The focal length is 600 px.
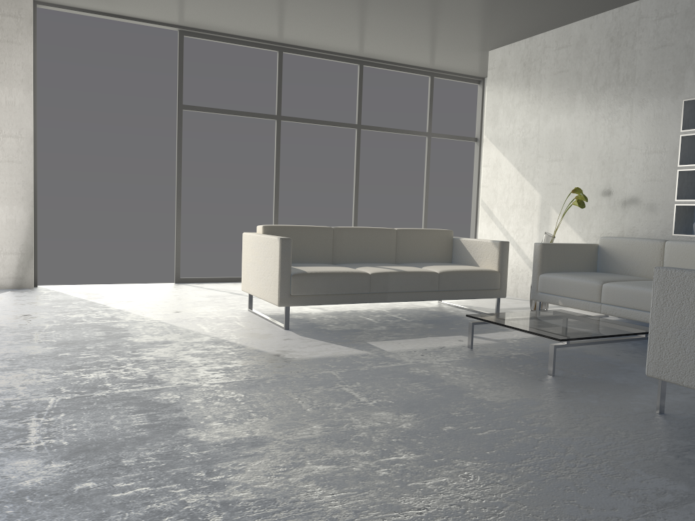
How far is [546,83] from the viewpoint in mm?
5553

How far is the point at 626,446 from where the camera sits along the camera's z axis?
206 centimetres

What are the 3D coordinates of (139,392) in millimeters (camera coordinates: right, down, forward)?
(-848, 538, 2452)

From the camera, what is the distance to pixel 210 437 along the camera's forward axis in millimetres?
2000

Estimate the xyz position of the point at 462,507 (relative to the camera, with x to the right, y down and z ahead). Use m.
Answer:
(0.30, 0.65, 1.58)

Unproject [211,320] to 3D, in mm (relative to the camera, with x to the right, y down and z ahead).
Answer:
(-925, 408, 4092)

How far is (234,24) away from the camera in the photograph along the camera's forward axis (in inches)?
223

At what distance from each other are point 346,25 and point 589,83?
2.22 m

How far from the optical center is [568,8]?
493 centimetres

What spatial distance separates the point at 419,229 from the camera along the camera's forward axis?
4966mm

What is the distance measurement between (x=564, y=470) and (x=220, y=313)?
3.00 meters

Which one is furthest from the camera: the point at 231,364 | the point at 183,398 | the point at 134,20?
the point at 134,20

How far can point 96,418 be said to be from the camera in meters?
2.14

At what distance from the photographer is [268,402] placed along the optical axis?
2.38 metres

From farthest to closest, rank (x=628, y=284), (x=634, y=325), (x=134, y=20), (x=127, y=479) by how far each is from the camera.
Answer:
1. (x=134, y=20)
2. (x=628, y=284)
3. (x=634, y=325)
4. (x=127, y=479)

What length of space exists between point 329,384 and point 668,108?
3.49 meters

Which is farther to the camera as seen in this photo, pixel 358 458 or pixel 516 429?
pixel 516 429

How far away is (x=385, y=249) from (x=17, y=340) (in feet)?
8.71

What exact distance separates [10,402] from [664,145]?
4.50 meters

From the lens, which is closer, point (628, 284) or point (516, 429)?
point (516, 429)

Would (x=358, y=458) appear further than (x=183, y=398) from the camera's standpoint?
No

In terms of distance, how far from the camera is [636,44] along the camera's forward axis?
186 inches

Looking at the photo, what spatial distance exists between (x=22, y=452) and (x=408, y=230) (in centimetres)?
353
